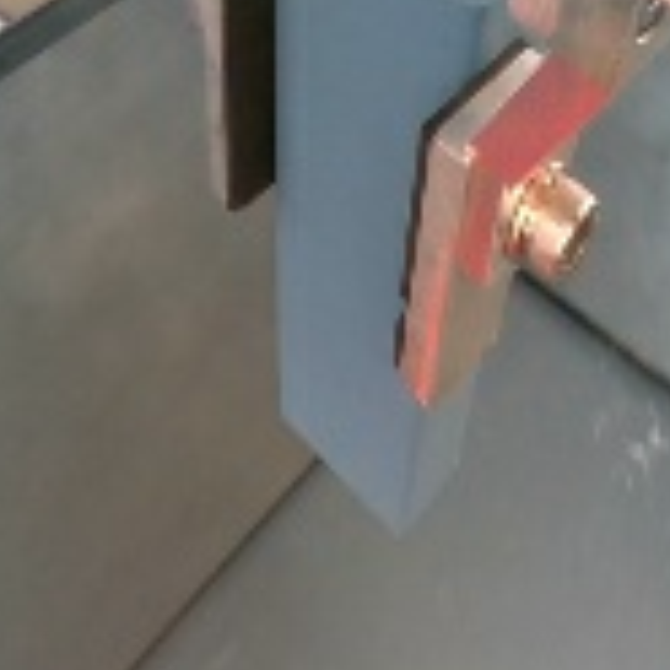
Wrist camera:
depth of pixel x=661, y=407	51.6 cm.
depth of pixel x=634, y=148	53.2 cm.
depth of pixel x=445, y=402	17.6 cm.
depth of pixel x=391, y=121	13.7 cm.
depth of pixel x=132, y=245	41.5 cm.
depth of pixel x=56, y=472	38.7 cm.
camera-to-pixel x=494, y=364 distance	52.6 cm.
